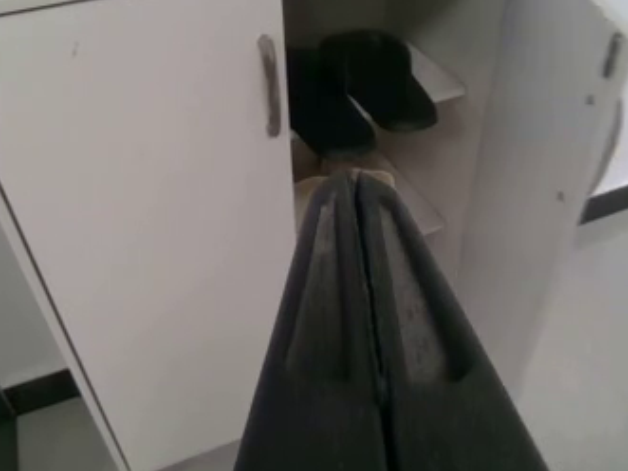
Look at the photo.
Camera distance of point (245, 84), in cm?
51.9cm
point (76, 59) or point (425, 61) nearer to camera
point (76, 59)
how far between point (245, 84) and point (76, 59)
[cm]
13.6cm
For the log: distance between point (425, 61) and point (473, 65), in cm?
7.8cm
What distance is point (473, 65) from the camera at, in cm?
67.0cm
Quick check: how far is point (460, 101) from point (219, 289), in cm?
34.7cm
